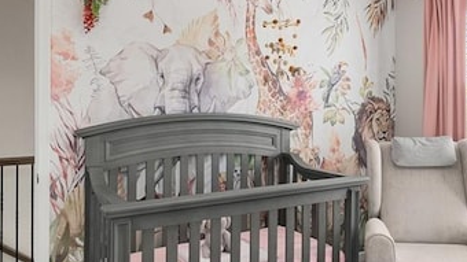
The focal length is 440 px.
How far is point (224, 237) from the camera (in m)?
2.570
